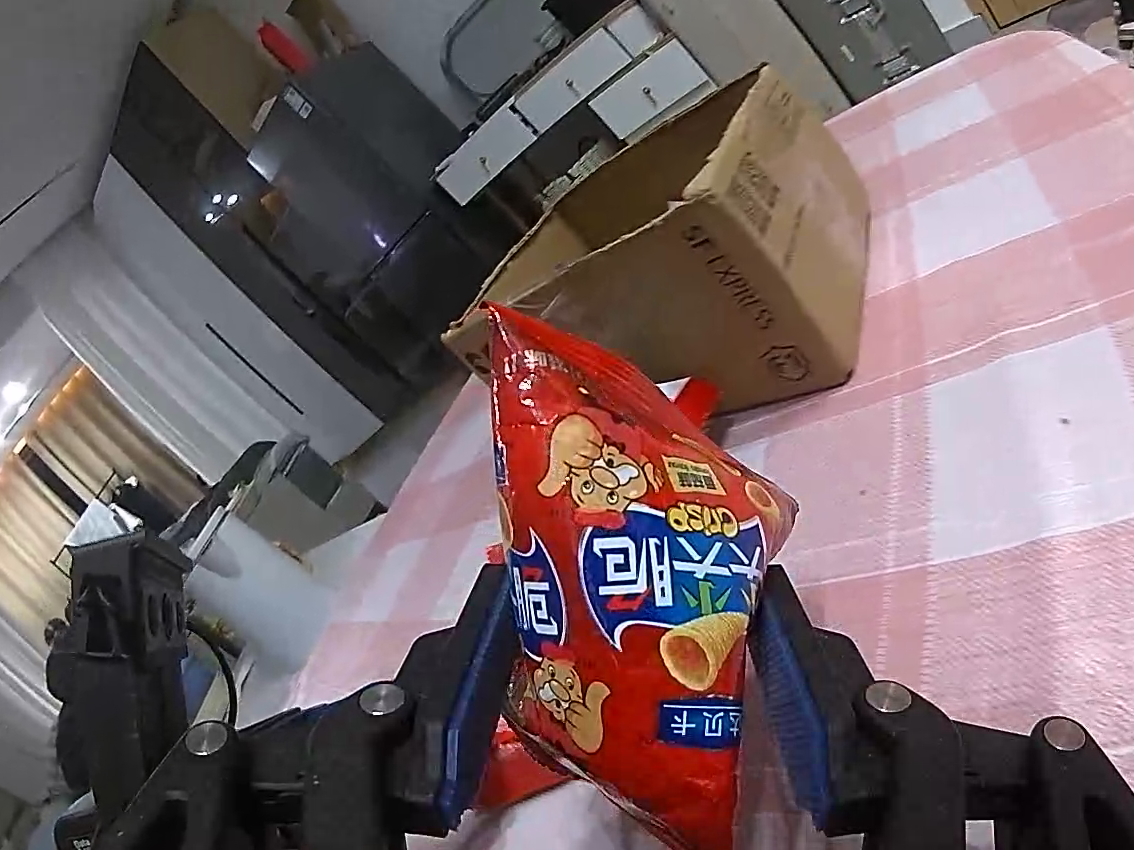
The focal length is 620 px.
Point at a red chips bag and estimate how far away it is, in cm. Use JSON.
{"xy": [639, 536], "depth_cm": 10.6}
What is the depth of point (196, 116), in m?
2.211
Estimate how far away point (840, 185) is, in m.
0.313
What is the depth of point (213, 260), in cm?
287.7
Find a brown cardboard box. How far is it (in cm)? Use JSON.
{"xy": [222, 67], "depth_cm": 217.8}
